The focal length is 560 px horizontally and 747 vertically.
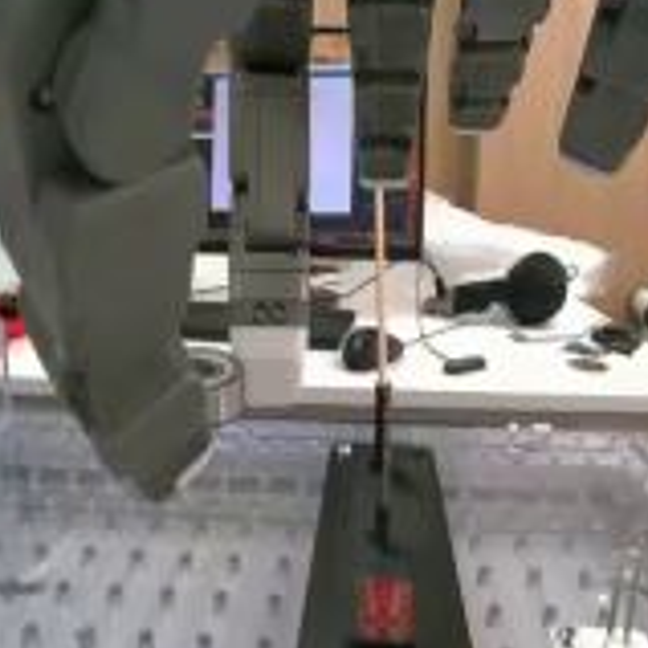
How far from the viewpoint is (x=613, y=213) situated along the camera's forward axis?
238.4 cm

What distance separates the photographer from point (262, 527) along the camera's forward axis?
0.301 meters

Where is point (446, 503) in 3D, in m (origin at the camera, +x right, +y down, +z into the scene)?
(0.072, 0.080, 0.325)

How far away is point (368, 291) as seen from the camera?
118.0 centimetres

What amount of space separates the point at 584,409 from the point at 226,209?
0.691 m

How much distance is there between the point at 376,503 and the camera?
285mm

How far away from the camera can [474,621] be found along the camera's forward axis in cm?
23.6

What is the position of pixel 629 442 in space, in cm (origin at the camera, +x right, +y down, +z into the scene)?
(22.4, 6.5, 39.4)

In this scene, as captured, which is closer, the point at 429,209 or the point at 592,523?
the point at 592,523

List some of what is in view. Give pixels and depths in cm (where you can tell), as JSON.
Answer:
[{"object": "red block", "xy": [385, 613], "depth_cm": 21.0}, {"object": "bearing", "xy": [218, 372]}]

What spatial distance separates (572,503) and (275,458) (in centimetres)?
18.7

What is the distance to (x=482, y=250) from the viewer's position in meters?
1.069

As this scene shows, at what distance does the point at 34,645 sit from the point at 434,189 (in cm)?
248.7

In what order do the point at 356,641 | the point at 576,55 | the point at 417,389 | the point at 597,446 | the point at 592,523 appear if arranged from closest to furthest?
the point at 356,641
the point at 592,523
the point at 597,446
the point at 417,389
the point at 576,55

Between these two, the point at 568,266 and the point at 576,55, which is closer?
the point at 568,266

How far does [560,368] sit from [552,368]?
0.012 meters

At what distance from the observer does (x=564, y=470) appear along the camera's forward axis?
1.169ft

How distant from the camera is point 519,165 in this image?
236.6 cm
